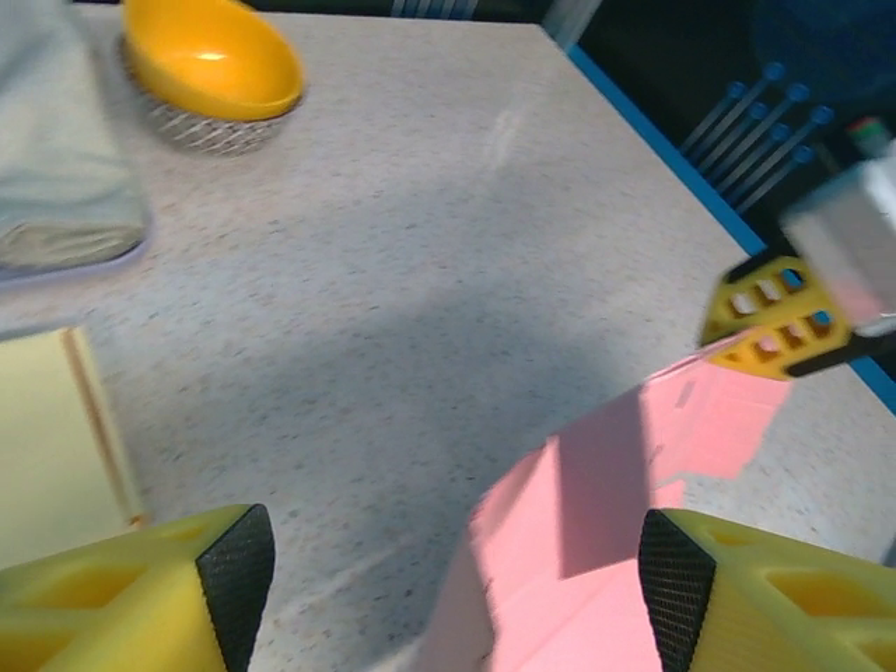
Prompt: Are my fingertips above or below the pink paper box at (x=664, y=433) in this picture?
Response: In the picture, the fingertips are below the pink paper box at (x=664, y=433).

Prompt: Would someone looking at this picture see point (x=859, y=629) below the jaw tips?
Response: Yes.

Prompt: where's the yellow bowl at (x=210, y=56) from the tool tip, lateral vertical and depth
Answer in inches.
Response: It needs 6.9 in left, 2.9 in up and 14.1 in forward.

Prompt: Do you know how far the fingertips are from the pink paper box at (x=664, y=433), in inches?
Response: About 8.9 in from the pink paper box.

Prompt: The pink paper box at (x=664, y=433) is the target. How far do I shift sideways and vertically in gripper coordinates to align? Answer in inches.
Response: Aligning the claw with the pink paper box at (x=664, y=433) in the tool frame takes 4.4 in right and 4.1 in down.

